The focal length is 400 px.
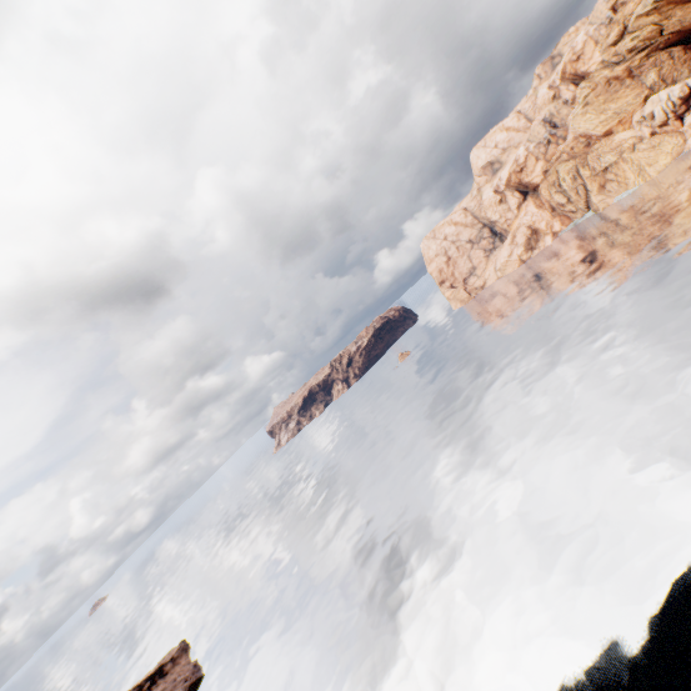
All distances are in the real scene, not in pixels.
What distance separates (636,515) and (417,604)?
2187cm

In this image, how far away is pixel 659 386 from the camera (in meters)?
40.2

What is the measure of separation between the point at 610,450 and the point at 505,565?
14322 millimetres

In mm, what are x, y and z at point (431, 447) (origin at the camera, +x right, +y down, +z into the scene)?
(14312, 16958, 67893)

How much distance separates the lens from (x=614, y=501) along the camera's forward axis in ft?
110

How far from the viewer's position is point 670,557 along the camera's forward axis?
27144 mm

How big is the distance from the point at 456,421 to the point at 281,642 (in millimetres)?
40933

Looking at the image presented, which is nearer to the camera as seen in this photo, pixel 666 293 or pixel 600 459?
pixel 600 459

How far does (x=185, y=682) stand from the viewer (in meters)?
62.6

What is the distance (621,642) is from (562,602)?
15.9ft

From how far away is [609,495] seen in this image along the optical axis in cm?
3442

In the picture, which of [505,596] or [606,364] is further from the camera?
[606,364]

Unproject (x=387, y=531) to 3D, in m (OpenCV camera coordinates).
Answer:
(5.84, 25.78, 56.72)

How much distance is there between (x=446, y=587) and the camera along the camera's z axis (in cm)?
3983

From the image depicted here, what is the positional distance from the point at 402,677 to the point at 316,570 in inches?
1206

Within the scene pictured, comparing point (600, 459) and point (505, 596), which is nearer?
point (505, 596)

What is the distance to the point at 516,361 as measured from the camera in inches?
2758

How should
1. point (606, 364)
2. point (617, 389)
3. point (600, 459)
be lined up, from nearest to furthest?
point (600, 459), point (617, 389), point (606, 364)

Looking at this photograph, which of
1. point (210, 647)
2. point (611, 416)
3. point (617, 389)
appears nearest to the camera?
point (611, 416)

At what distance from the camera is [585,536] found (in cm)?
3301

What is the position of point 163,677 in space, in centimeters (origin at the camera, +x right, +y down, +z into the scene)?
(-3156, 5721, 6973)

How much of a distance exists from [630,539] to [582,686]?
10.3 meters

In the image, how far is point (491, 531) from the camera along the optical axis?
136ft
